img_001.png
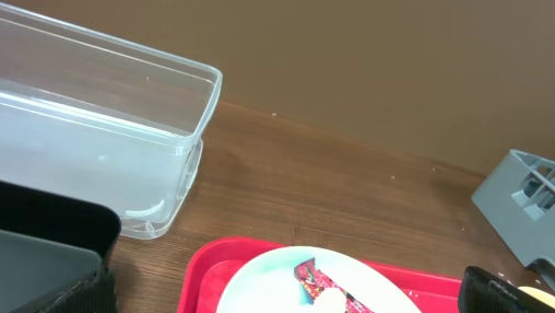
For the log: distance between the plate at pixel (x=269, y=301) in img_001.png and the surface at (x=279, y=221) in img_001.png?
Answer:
115 mm
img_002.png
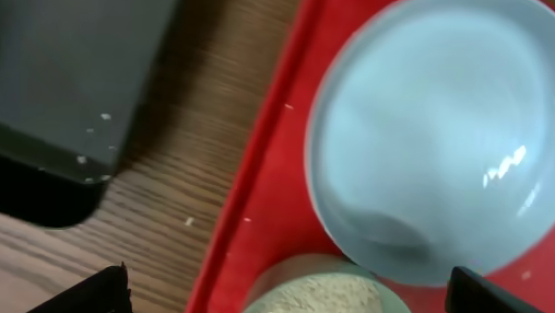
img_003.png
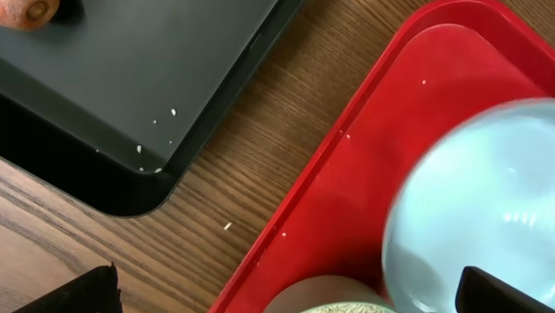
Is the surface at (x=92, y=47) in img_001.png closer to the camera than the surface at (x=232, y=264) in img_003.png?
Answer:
no
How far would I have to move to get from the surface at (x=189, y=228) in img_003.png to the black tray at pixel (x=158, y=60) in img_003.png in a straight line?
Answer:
104 mm
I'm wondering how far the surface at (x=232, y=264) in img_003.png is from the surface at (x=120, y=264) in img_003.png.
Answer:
71 mm
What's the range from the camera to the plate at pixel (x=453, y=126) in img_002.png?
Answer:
226 mm
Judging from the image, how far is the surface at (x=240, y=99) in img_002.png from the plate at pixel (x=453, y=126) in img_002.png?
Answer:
138 mm
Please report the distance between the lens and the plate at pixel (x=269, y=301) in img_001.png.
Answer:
278 mm
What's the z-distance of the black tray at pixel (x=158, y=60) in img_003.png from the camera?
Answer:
200 mm
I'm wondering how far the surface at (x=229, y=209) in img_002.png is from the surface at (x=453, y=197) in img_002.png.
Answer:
152 mm
